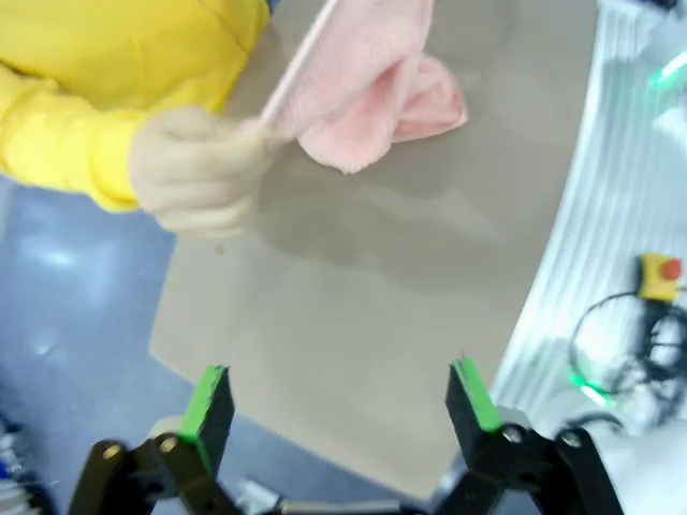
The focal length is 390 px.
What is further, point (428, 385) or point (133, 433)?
point (133, 433)

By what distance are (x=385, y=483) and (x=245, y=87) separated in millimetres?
748

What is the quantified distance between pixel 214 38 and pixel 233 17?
0.061 m

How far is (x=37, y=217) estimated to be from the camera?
2144 mm

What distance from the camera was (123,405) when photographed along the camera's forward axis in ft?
6.074

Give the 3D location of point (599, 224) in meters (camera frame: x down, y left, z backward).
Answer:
(-0.073, -0.481, -0.619)

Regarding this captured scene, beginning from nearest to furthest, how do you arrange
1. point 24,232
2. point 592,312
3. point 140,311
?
point 592,312
point 140,311
point 24,232

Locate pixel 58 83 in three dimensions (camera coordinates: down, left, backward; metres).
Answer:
(-0.249, 0.392, -0.392)

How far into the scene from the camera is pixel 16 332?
2196 mm

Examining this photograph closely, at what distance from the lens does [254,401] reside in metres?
0.645

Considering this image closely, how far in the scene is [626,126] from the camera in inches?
23.61

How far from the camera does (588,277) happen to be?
0.624m

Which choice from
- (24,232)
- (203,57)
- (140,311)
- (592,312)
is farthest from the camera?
(24,232)

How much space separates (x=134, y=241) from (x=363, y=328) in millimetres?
1674

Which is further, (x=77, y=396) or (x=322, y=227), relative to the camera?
(x=77, y=396)

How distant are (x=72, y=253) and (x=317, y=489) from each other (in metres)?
1.933

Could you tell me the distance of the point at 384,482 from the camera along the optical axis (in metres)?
0.582

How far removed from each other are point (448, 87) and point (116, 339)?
2.037 metres

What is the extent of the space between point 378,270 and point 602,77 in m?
0.625

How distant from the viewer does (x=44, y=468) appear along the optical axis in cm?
216.6

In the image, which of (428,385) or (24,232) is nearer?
(428,385)

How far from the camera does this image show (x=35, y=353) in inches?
83.38

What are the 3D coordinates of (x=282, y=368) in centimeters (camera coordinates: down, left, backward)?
(17.5, 10.0, -63.0)
